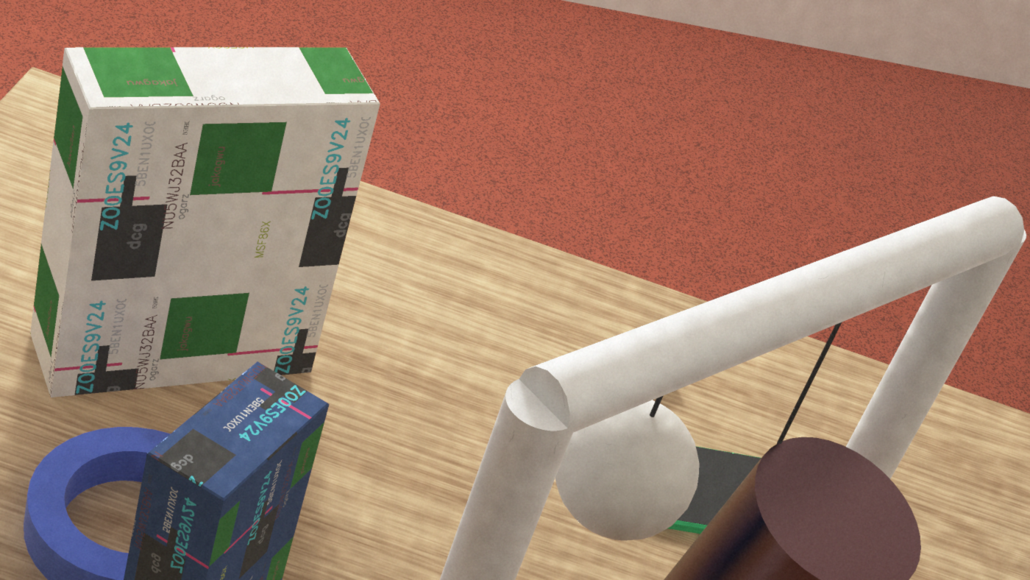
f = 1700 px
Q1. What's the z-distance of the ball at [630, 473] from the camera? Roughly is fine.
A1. Its depth is about 25 inches.

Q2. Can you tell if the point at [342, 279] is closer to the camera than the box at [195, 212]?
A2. no

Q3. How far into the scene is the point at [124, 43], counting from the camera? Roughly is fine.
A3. Depth: 112 inches.

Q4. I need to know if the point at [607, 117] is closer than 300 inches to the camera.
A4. yes

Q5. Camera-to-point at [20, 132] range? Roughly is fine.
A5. Looks like 47 inches.

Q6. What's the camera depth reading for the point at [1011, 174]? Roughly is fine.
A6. The depth is 130 inches.

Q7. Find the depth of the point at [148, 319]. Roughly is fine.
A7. Approximately 39 inches.

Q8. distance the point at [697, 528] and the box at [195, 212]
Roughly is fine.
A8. ~14 inches

